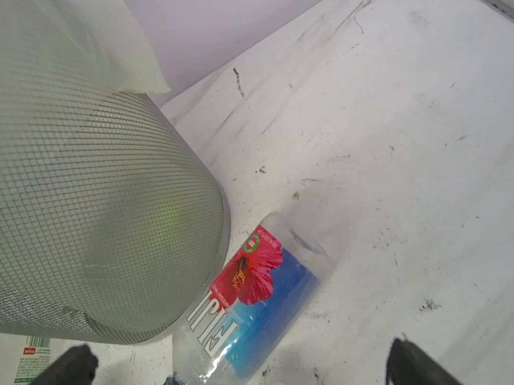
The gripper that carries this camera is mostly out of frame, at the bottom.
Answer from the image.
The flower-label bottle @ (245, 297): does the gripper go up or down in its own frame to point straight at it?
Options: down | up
down
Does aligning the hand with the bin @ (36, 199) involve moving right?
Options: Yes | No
No
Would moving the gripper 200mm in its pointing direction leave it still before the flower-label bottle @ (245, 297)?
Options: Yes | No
No
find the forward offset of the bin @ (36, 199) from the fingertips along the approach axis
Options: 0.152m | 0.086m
0.086m
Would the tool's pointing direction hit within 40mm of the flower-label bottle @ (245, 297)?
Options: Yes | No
No
